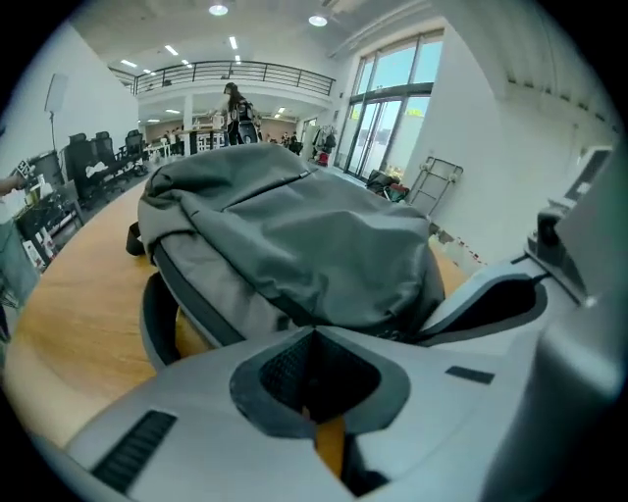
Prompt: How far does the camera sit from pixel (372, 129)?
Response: 286 cm.

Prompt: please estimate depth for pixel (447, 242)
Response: 160 cm.

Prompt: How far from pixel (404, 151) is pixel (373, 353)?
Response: 353 cm.

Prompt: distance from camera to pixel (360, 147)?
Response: 334 cm.

